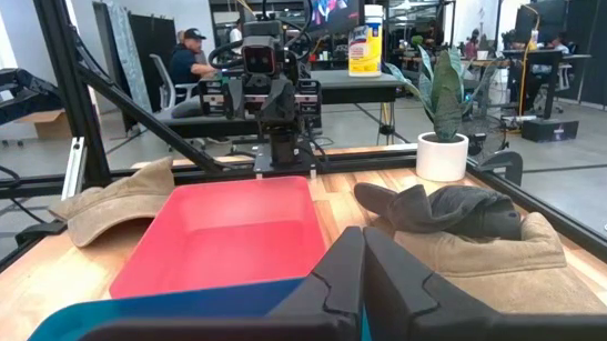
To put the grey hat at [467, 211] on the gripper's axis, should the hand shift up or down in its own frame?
down
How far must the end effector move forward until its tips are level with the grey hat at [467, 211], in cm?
24.9
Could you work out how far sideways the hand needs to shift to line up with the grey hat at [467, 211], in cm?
right: 13.6
